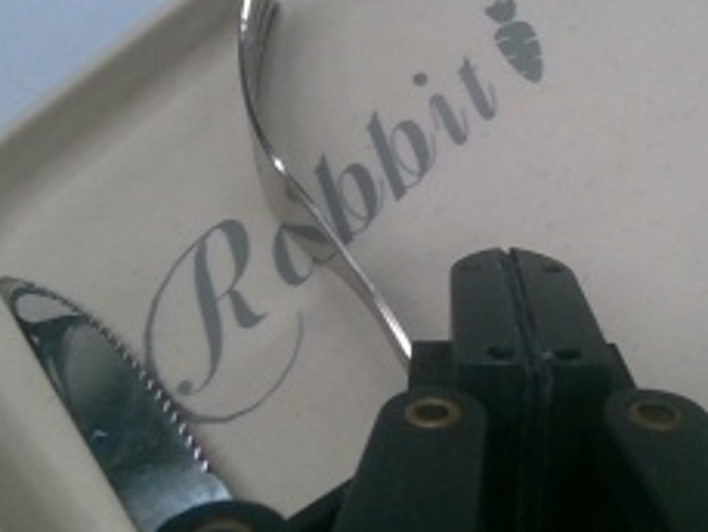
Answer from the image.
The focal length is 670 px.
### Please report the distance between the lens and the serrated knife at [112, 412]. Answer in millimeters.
approximately 124 millimeters

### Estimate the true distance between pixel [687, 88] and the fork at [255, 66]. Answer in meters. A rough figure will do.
approximately 0.09 meters

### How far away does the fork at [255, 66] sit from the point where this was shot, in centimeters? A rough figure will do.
approximately 14 centimeters

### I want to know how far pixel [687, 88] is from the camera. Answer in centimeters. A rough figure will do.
approximately 13 centimeters

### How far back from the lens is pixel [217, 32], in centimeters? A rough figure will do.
approximately 14 centimeters

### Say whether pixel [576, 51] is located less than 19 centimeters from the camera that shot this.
yes

